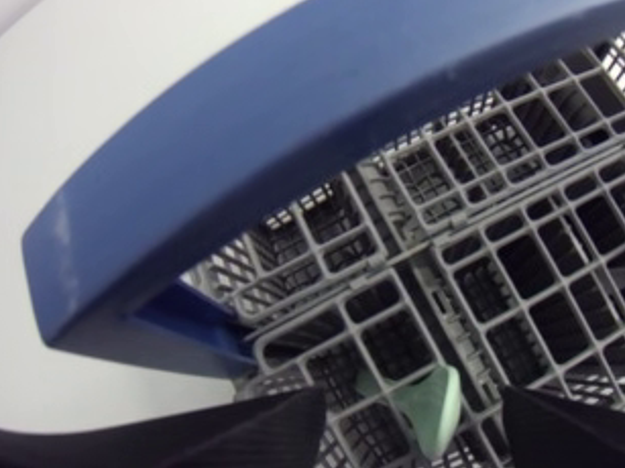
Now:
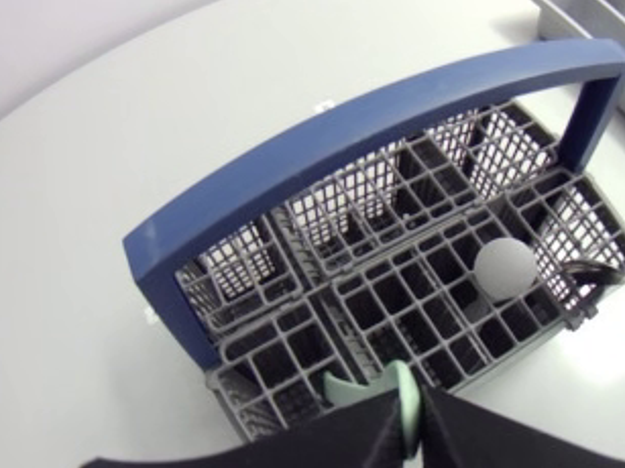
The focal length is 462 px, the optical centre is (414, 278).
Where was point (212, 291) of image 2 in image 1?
[243, 252]
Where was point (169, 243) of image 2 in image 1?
[96, 256]
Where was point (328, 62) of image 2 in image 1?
out of view
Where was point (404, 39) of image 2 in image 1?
out of view
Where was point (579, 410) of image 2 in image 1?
out of view
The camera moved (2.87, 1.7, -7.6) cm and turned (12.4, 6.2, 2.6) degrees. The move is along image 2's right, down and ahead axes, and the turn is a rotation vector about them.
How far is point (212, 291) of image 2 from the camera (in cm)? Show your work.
Same point in image 1: (243, 252)
Lens distortion: too large to triangulate
Estimated depth ~ 20.3 cm
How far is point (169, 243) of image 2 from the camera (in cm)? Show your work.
Same point in image 1: (96, 256)
Lens distortion: too large to triangulate
Estimated depth ~ 11.1 cm
